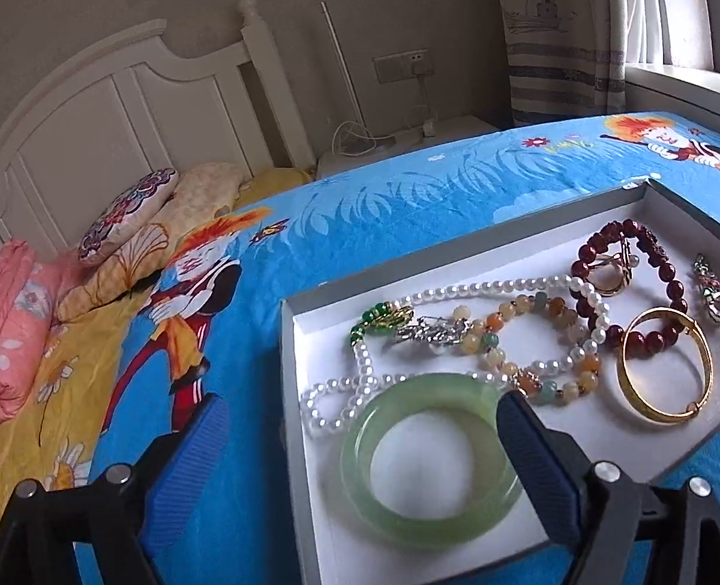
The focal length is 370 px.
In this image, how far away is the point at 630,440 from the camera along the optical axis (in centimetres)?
12.1

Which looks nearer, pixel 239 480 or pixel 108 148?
pixel 239 480

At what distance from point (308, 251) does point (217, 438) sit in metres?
0.23

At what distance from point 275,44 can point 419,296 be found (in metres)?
1.02

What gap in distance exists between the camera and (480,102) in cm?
103.2

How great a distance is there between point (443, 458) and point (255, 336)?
0.514 feet

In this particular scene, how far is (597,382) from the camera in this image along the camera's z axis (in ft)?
0.47

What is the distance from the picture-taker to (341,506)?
0.14 meters

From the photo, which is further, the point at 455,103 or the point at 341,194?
the point at 455,103

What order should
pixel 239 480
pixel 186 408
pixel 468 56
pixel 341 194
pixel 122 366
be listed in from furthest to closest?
pixel 468 56, pixel 341 194, pixel 122 366, pixel 186 408, pixel 239 480

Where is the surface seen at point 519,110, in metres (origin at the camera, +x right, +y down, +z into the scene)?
(0.407, -0.469, 0.807)

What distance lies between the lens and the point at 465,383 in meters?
0.15

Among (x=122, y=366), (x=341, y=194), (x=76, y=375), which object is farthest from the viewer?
(x=76, y=375)

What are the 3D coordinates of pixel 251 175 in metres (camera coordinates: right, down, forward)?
(-0.341, -0.370, 1.094)

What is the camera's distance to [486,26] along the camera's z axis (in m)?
0.88

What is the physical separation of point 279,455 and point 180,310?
0.634ft

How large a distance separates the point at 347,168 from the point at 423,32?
1.664 ft

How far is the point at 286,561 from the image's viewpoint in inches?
5.01

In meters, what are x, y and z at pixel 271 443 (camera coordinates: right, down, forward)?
(-0.047, 0.079, 0.180)

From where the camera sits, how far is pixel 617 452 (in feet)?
0.39

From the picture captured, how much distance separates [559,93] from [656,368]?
82.9cm

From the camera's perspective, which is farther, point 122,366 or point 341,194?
point 341,194

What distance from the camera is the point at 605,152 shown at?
0.33m
